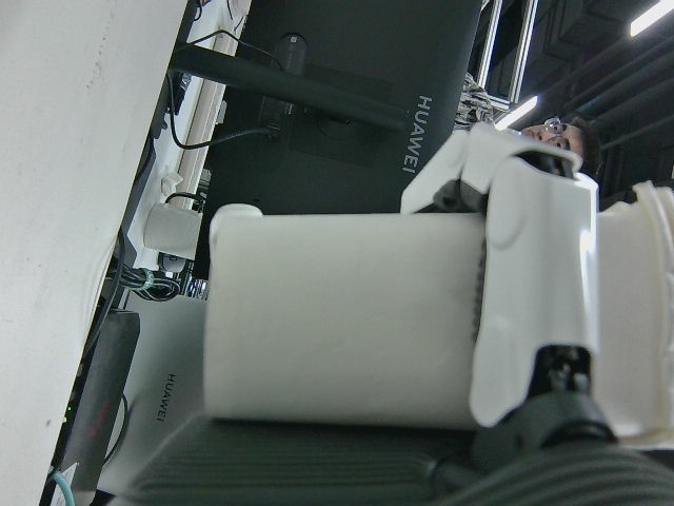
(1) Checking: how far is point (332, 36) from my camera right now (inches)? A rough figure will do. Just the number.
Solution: 27
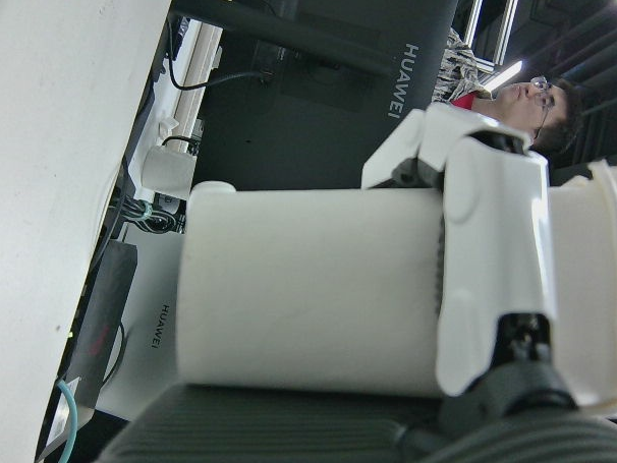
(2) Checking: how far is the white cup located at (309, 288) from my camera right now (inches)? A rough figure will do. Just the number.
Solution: 4
